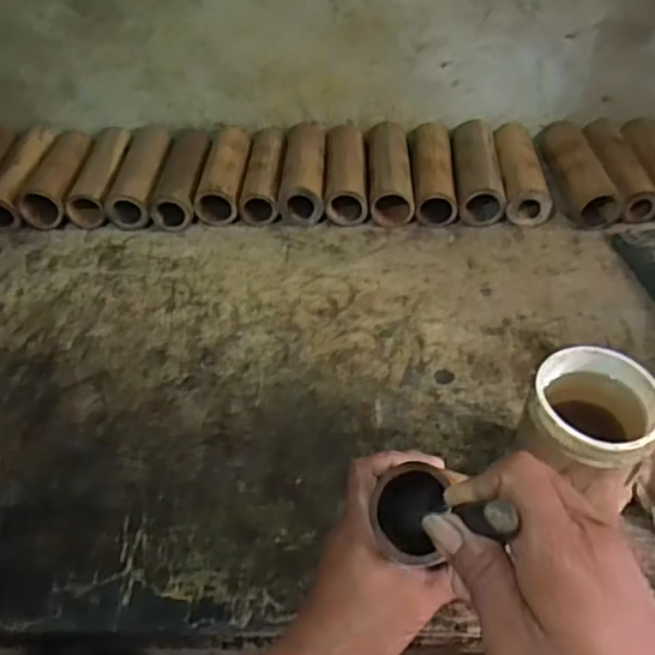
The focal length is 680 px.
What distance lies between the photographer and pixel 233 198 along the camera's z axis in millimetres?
862

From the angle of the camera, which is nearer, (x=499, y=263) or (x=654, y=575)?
(x=654, y=575)

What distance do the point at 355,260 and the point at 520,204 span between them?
22.0 cm

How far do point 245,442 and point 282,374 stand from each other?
0.086 metres

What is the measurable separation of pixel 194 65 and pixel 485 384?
0.588 meters

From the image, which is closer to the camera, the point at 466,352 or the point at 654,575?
the point at 654,575

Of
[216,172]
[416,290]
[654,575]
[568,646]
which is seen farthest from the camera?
[216,172]

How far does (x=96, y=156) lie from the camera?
934 millimetres

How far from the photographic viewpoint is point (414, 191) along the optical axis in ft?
2.841

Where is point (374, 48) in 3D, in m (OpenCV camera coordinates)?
(0.062, -0.363, 0.883)

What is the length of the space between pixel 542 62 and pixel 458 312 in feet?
1.256

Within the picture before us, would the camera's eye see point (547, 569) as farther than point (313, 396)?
No

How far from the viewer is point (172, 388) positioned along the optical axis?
2.274 feet

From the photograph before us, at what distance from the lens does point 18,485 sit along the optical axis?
0.626m

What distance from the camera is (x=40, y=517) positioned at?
0.603 meters

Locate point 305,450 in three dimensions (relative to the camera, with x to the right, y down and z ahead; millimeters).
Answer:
(-21, 115, 634)

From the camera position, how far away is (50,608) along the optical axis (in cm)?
54.5

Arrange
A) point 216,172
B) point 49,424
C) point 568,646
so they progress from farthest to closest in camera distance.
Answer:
1. point 216,172
2. point 49,424
3. point 568,646

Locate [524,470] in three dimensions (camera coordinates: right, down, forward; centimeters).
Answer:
(8.3, 6.1, 28.6)

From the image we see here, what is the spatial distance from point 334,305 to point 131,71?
46.2cm

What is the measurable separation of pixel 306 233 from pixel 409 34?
0.936ft

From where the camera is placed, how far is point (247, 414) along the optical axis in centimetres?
66.6

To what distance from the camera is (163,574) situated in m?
0.559
